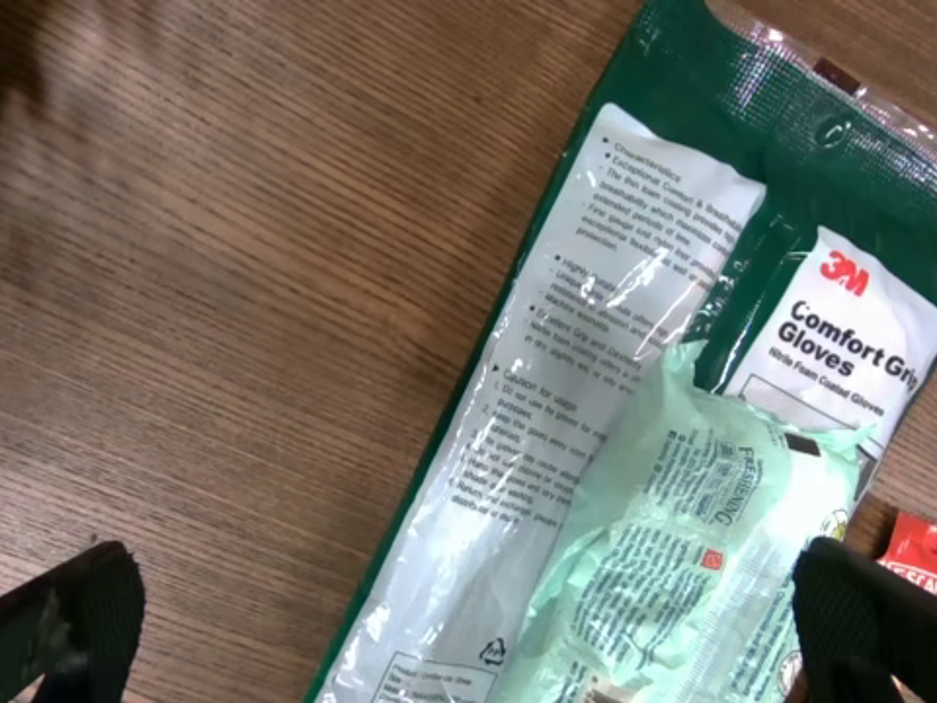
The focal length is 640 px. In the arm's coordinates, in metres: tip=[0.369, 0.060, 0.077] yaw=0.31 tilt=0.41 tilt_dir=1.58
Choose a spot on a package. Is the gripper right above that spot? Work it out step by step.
Package: at (666, 450)
Where the gripper would land: (431, 450)
Offset right in the picture: about 0.054 m
Offset up in the picture: about 0.007 m
Picture right, in the arm's axes = (cos(yaw), sin(yaw)) = (cos(0.31), sin(0.31)) = (0.952, 0.305)
Picture up, in the arm's axes = (-sin(yaw), cos(yaw)) = (-0.305, 0.952)
Move = offset right * picture right + offset up * picture up = 0.054 * (0.952, 0.305) + 0.007 * (-0.305, 0.952) = (0.049, 0.023) m
Goal = tip + move = (0.369, 0.060) + (0.049, 0.023) = (0.418, 0.083) m
Length of the move = sqrt(0.049^2 + 0.023^2) = 0.054 m
Lined up (within 0.02 m)? 0.054 >= 0.02, so no
